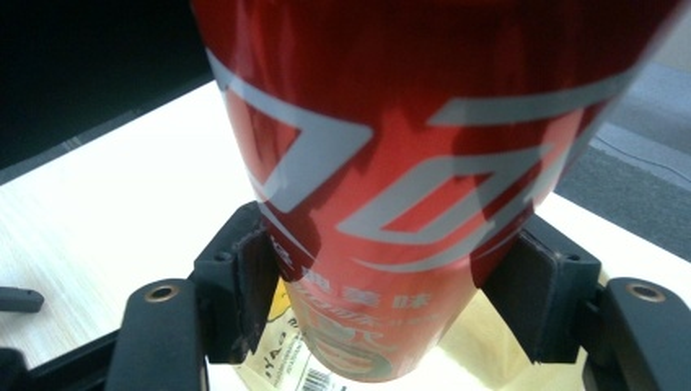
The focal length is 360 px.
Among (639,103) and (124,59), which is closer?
(124,59)

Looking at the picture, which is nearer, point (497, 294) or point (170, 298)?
point (170, 298)

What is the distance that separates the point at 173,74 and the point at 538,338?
1179 mm

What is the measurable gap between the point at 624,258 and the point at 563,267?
0.35m

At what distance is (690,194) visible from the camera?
47.86 inches

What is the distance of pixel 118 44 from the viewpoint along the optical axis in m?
0.88

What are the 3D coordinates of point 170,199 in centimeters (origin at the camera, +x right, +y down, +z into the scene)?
(-18.4, 0.5, 37.2)

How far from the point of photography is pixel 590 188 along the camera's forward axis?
1.23m

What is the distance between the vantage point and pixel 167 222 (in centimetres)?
35.5

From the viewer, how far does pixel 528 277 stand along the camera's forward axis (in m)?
0.07

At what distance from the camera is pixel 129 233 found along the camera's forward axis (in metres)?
0.34

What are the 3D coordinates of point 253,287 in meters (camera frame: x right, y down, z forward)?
(-0.021, 0.021, 0.079)

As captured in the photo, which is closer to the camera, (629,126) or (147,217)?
(147,217)

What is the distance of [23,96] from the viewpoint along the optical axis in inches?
31.02

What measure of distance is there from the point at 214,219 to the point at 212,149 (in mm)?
106

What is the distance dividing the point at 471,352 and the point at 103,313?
0.30 meters

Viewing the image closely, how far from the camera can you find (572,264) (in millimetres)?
66
